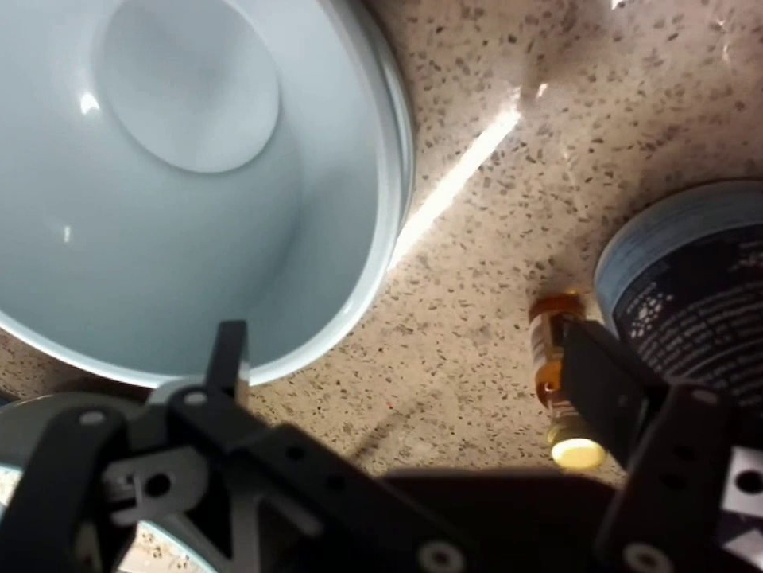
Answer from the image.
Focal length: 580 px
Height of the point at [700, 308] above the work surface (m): 0.066
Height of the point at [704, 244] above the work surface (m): 0.039
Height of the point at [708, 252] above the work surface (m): 0.044
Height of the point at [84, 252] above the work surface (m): 0.037
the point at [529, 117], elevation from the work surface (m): 0.000
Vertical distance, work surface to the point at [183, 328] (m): 0.057
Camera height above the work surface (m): 0.230
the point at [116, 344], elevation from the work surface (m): 0.074
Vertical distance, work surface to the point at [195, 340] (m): 0.062
